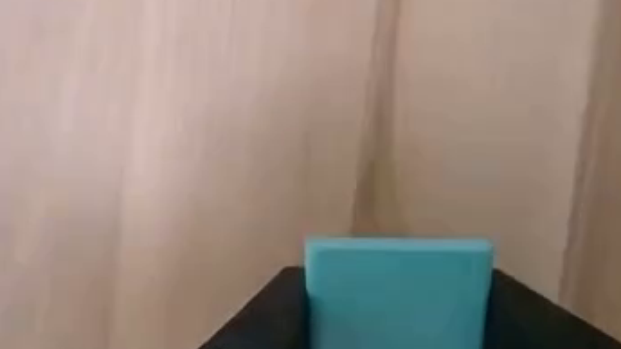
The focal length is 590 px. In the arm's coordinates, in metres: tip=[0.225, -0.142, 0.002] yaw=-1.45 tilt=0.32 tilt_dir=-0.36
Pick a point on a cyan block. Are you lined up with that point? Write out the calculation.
Cyan block: pixel (398, 333)
Where the gripper would land: (386, 304)
Gap right in the picture ≈ -0.002 m
Gap up in the picture ≈ -0.001 m
Picture right, in the arm's axes = (cos(yaw), sin(yaw)) = (cos(-1.45), sin(-1.45)) = (0.121, -0.993)
Picture up, in the arm's axes = (-sin(yaw), cos(yaw)) = (0.993, 0.121)
Move = gap right · picture right + gap up · picture up = -0.002 · (0.121, -0.993) + (-0.001) · (0.993, 0.121) = (-0.001, 0.002) m
Target = tip + move = (0.225, -0.142) + (-0.001, 0.002) = (0.224, -0.140) m
Length of the move = √((-0.001)² + 0.002²) = 0.002 m
Lined up (within 0.02 m)? 0.002 < 0.02, so yes
